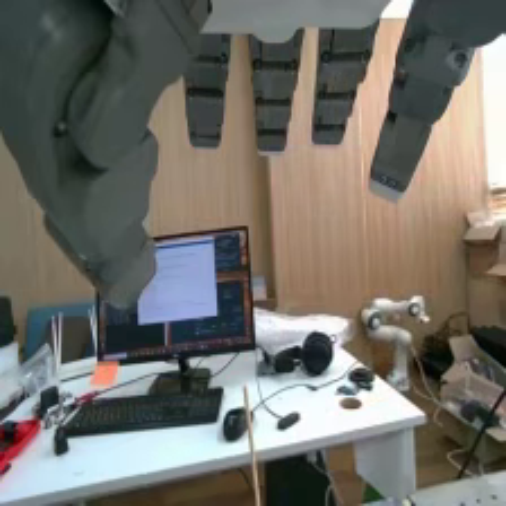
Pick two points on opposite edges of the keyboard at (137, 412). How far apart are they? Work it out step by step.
Physical size: about 42.4 cm
Edges: (72, 419), (220, 405)
Apparent size = sqrt((220 - 72)^2 + (419 - 405)^2) = 149 px
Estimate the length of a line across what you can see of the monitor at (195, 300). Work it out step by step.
Physical size: about 52.1 cm
Edges: (97, 306), (250, 297)
Apparent size = sqrt((250 - 97)^2 + (306 - 297)^2) = 153 px
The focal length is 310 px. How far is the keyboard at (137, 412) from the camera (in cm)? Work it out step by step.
Depth = focal length * physical size / apparent size = 310 * 42.4 / 149 = 88.2 cm
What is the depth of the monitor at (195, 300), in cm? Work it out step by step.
Depth = focal length * physical size / apparent size = 310 * 52.1 / 153 = 105.6 cm
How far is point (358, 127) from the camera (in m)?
2.669
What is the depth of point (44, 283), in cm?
252.1
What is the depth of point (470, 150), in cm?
290.9
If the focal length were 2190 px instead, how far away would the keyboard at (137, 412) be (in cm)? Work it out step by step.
Depth = focal length * physical size / apparent size = 2190 * 42.4 / 149 = 623.2 cm
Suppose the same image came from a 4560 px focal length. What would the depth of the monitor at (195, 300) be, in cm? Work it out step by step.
Depth = focal length * physical size / apparent size = 4560 * 52.1 / 153 = 1552.8 cm
